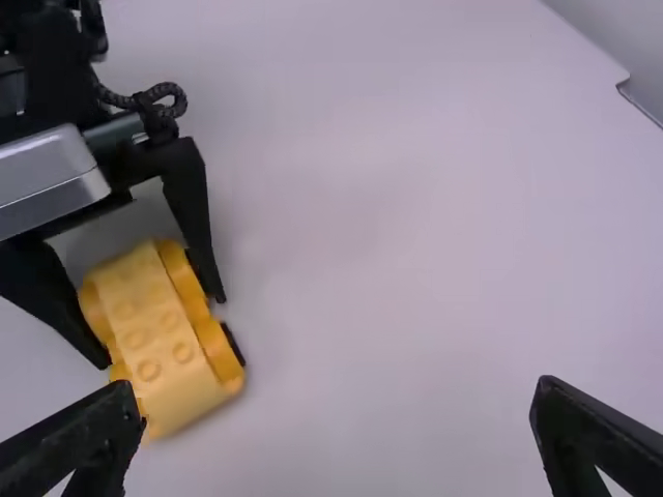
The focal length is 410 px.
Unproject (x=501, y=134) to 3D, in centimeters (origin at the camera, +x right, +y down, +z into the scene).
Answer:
(13.0, -9.2, 31.0)

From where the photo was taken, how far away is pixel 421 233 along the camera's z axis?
0.26 m

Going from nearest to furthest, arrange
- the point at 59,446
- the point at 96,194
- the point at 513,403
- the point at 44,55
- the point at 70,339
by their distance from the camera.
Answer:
the point at 59,446 < the point at 96,194 < the point at 44,55 < the point at 70,339 < the point at 513,403

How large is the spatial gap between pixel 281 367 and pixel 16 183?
0.14 m

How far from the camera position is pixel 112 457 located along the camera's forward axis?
85mm

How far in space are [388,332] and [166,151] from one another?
14.9cm

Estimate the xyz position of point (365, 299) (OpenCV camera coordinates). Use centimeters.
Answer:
(1.9, 2.7, 24.0)

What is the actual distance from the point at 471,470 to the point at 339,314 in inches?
4.11

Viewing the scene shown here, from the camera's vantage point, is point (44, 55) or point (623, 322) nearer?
point (44, 55)

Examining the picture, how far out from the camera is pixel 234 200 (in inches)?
10.40

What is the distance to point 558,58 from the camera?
360 mm

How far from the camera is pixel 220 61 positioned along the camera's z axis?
0.32 meters

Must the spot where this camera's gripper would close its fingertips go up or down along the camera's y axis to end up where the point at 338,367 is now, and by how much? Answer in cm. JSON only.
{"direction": "down", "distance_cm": 2.7}

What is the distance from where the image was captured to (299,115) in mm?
302

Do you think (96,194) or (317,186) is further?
(317,186)

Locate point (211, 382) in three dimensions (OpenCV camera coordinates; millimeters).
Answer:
(-54, 58, 182)

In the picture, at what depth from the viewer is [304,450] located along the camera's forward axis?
0.659ft

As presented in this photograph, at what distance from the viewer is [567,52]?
1.197 feet

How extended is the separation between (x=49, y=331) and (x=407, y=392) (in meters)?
0.20

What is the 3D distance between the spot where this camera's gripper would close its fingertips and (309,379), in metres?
0.13

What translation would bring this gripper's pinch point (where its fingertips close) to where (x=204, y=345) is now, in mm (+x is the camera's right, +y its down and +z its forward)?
(-60, 7, 91)

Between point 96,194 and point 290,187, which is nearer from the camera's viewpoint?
point 96,194

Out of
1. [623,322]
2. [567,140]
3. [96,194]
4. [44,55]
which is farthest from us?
[567,140]

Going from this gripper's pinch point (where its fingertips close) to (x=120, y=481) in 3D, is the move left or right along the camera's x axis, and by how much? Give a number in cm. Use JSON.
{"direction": "left", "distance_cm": 4.7}

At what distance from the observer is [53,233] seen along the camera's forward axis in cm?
20.4

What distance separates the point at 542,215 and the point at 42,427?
0.29 m

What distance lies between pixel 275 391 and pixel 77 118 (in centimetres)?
15.6
